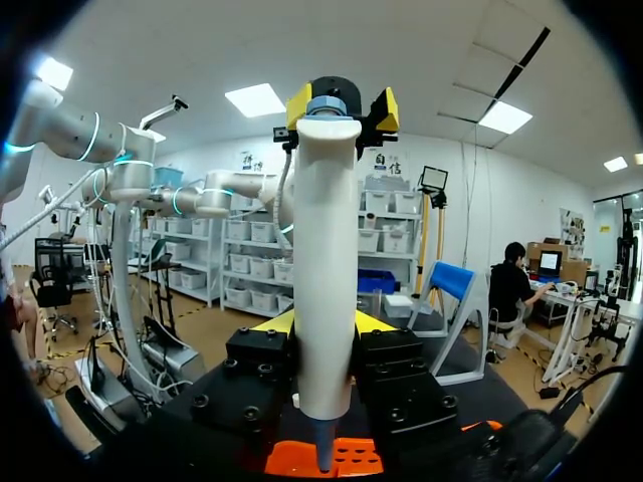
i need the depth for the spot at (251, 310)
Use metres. 2.389 metres.
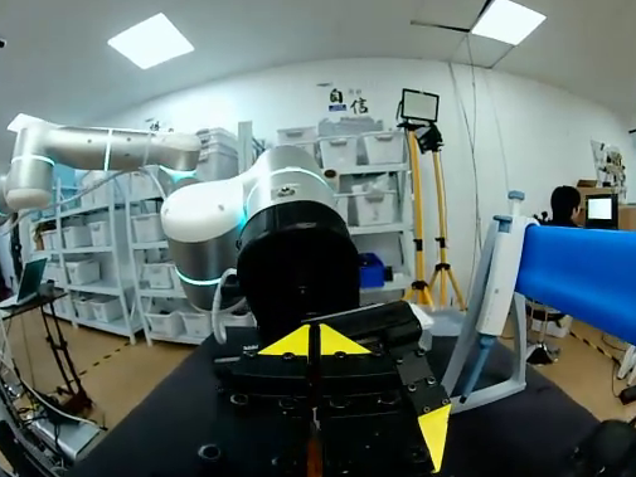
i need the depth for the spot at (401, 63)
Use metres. 2.178 metres.
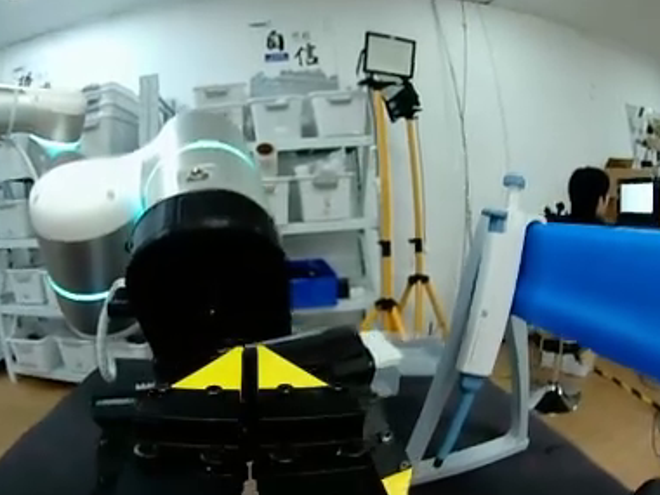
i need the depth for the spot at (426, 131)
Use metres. 2.428 metres.
